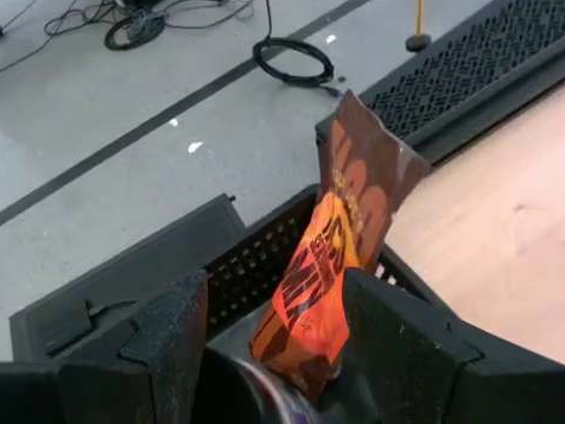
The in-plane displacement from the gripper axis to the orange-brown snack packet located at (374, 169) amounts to 3.5 cm right and 2.6 cm up.
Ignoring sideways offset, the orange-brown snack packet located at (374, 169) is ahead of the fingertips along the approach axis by 2.8 cm.
